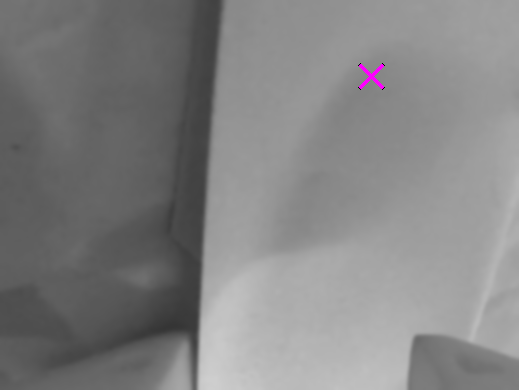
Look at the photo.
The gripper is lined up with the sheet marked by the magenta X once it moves 11 millimetres right and 37 millimetres up.
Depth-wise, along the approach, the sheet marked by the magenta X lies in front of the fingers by 27 millimetres.
